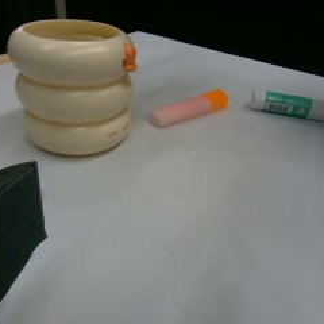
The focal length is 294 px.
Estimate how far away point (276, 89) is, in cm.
45.6
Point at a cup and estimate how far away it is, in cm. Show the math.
Location: (70, 84)
Opposite edges: (16, 90), (130, 83)
Span in pixels = √((130 − 16)² + (90 − 83)²) = 114 px
True span ≈ 9.5 cm
Depth = focal length × true span ÷ span in pixels = 294 × 9.5 ÷ 114 = 24.5 cm
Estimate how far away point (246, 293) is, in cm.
17.3
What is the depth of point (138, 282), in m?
0.171
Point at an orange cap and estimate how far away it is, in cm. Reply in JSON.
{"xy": [215, 99], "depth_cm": 36.8}
